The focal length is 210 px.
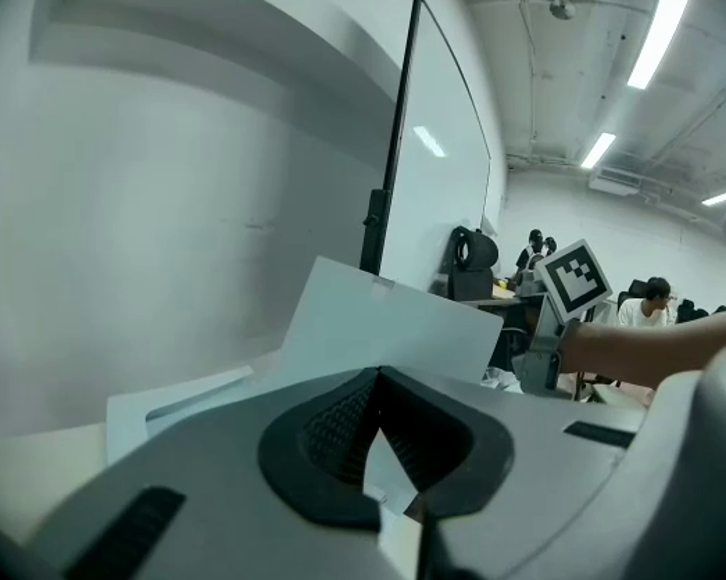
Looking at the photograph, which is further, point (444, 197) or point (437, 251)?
point (437, 251)

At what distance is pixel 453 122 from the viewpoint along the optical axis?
515 mm

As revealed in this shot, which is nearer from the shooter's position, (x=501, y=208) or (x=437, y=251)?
(x=437, y=251)

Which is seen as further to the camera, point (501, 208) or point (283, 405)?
point (501, 208)

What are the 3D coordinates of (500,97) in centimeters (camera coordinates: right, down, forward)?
(179.1, -247.9, 173.3)

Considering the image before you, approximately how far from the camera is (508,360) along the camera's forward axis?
20.9 centimetres

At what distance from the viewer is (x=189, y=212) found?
1.161 feet

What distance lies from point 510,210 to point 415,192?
193.08 inches

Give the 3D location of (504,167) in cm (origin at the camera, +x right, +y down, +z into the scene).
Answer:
(268.1, -228.3, 305.5)

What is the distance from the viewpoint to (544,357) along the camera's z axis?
0.171m

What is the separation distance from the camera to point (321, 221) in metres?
0.633

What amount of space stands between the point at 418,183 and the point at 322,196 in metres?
0.308

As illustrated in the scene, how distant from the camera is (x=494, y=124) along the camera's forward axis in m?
1.839

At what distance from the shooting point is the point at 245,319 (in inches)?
21.19

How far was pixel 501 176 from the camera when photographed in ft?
9.586

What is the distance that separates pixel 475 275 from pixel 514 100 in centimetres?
296.8

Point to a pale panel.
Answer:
[383,328]

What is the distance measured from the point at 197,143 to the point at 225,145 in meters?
0.062
